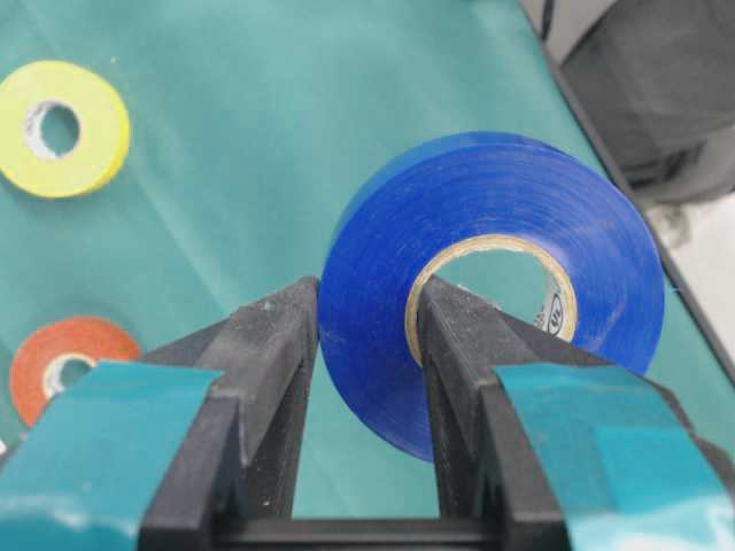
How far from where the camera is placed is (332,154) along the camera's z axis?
16.76 inches

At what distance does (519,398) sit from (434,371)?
41mm

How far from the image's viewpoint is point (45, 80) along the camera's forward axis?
0.409 meters

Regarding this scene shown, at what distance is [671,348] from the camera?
1.416ft

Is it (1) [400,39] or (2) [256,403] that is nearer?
(2) [256,403]

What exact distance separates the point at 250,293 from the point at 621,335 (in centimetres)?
31.0

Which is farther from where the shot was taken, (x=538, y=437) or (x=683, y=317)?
(x=683, y=317)

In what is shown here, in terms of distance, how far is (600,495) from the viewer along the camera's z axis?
0.231 feet

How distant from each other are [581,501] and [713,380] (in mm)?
412

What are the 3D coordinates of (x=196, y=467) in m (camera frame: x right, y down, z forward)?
(-0.017, 0.021, 0.076)

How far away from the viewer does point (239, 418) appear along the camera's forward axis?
0.089m

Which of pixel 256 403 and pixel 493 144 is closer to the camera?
pixel 256 403

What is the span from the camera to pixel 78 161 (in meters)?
0.413

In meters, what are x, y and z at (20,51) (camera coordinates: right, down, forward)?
(-0.197, -0.128, 0.424)

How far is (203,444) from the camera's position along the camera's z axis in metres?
0.081

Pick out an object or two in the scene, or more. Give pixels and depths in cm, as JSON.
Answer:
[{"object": "blue tape roll", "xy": [505, 207], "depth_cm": 14.3}]

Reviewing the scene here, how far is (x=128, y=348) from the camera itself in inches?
16.92
